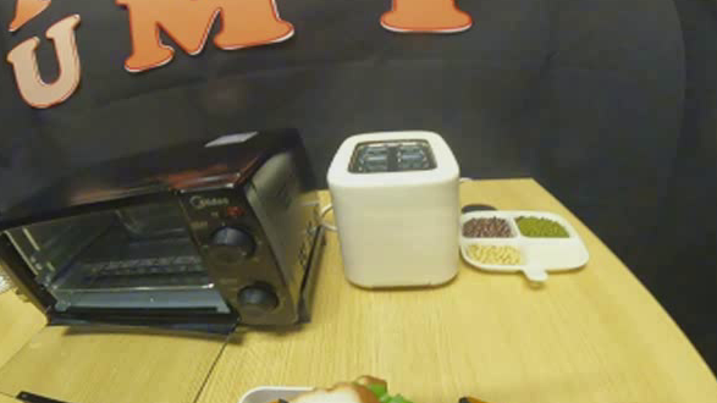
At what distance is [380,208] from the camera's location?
36.3cm

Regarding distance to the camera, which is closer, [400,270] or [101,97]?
[400,270]

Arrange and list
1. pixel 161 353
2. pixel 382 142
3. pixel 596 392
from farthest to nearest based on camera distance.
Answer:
pixel 382 142 → pixel 161 353 → pixel 596 392

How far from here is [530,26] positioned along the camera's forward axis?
24.89 inches

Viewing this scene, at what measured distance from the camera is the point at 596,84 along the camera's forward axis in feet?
2.187

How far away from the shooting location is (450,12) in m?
0.627

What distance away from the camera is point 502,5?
617 mm

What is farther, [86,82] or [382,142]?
[86,82]

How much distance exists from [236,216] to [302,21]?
1.763 ft

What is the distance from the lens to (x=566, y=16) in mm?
612

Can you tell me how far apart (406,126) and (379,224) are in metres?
0.430

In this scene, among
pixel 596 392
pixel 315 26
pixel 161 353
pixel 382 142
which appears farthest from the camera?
pixel 315 26

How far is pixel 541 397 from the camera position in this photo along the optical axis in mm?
256

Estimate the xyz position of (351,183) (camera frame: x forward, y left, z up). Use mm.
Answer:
(357, 7, 19)

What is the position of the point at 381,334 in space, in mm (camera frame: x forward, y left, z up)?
(346, -21, -138)

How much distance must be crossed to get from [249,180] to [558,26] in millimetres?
674

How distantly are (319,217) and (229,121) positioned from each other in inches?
15.11

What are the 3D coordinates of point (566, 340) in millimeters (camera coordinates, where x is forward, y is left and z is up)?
(304, -188, -136)

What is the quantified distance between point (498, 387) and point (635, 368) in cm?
13.3

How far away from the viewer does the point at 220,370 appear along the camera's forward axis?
324 millimetres

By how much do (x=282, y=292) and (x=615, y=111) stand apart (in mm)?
753

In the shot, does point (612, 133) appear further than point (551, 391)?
Yes

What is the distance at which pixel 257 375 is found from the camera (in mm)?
316
